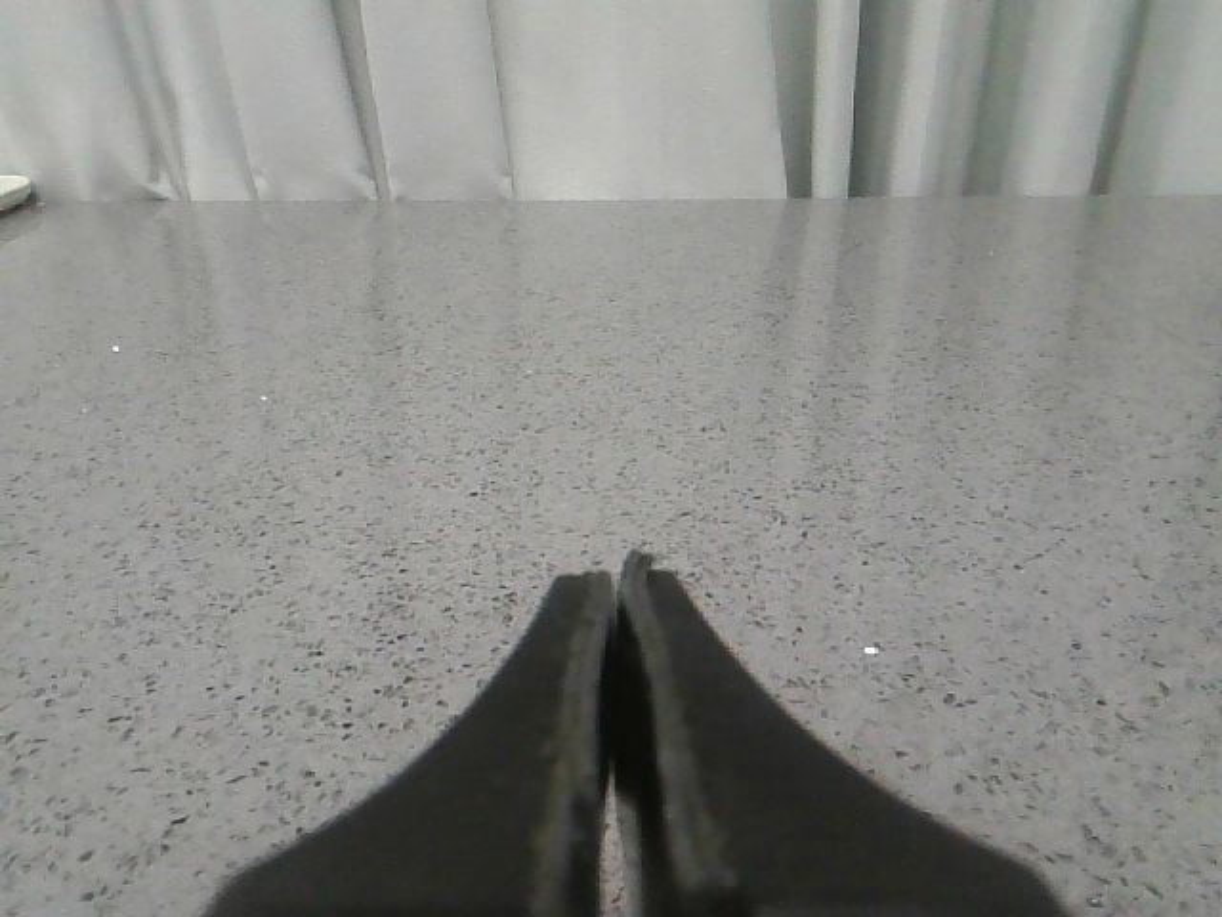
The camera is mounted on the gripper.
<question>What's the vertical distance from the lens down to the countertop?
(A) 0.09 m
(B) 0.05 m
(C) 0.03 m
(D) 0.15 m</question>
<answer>(D) 0.15 m</answer>
